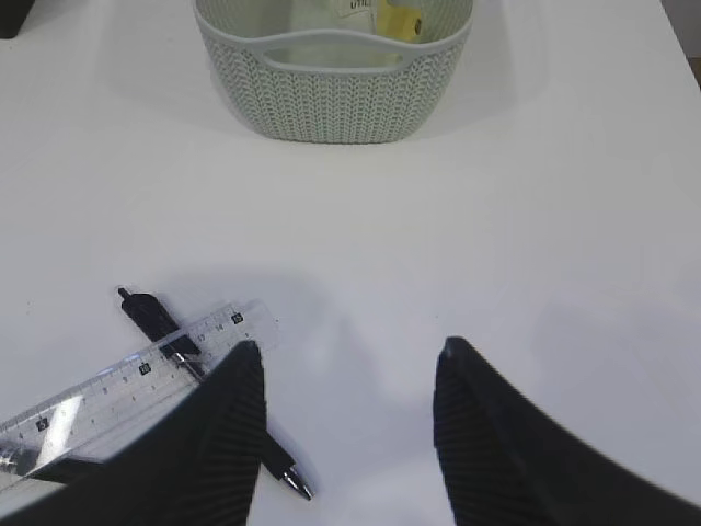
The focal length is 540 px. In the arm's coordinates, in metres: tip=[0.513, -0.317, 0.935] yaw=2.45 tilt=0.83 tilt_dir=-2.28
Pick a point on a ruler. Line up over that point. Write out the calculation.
Ruler: pixel (122, 388)
Going straight down, the gripper lands at: (337, 420)
Error right in the picture: about -0.104 m
Error up in the picture: about 0.016 m
Picture right, in the arm's axes = (cos(yaw), sin(yaw)) = (cos(2.45), sin(2.45)) = (-0.770, 0.638)
Picture up, in the arm's axes = (-sin(yaw), cos(yaw)) = (-0.638, -0.770)
Move = error right * picture right + error up * picture up = -0.104 * (-0.770, 0.638) + 0.016 * (-0.638, -0.770) = (0.070, -0.079) m
Goal = tip + move = (0.513, -0.317) + (0.070, -0.079) = (0.583, -0.396) m
Distance to move = sqrt(0.070^2 + (-0.079)^2) = 0.106 m
Lined up before the move (within 0.02 m)? 0.106 >= 0.02, so no
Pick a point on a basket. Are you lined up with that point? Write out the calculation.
Basket: pixel (330, 77)
Going straight down, the gripper lands at: (337, 420)
Error right in the picture: about -0.003 m
Error up in the picture: about 0.165 m
Picture right, in the arm's axes = (cos(yaw), sin(yaw)) = (cos(2.45), sin(2.45)) = (-0.770, 0.638)
Picture up, in the arm's axes = (-sin(yaw), cos(yaw)) = (-0.638, -0.770)
Move = error right * picture right + error up * picture up = -0.003 * (-0.770, 0.638) + 0.165 * (-0.638, -0.770) = (-0.103, -0.129) m
Goal = tip + move = (0.513, -0.317) + (-0.103, -0.129) = (0.410, -0.446) m
Distance to move = sqrt((-0.103)^2 + (-0.129)^2) = 0.165 m
Lined up (within 0.02 m)? 0.165 >= 0.02, so no
